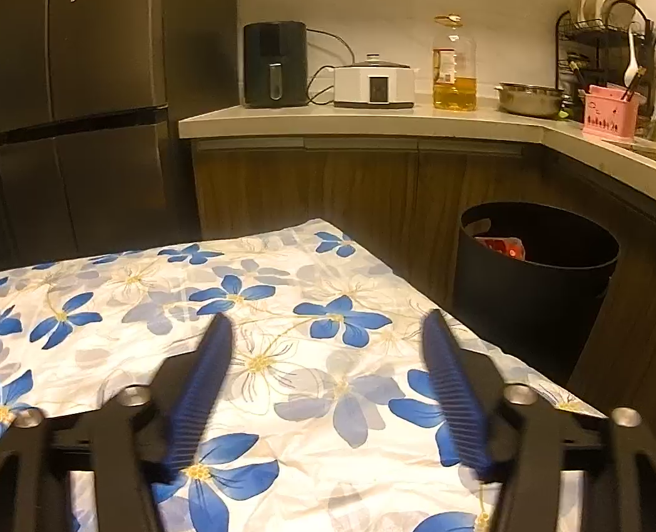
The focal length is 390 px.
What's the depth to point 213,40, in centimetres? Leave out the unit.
108.6

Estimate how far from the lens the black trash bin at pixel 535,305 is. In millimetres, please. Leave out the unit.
376

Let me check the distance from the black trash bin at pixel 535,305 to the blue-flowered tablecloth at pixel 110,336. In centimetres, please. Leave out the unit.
45.1

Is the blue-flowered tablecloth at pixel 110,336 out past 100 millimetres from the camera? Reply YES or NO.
YES.

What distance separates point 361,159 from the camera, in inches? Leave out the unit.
37.9

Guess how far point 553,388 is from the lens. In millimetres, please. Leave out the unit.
304

